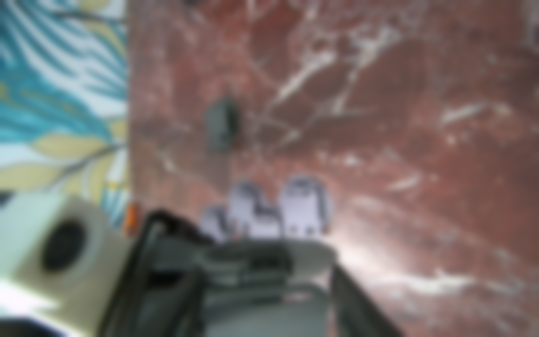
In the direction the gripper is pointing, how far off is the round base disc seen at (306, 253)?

0.6 cm

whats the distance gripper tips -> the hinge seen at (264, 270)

0.9 cm

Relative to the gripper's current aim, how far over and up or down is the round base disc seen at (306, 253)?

Right: 2.1 cm, up: 0.7 cm

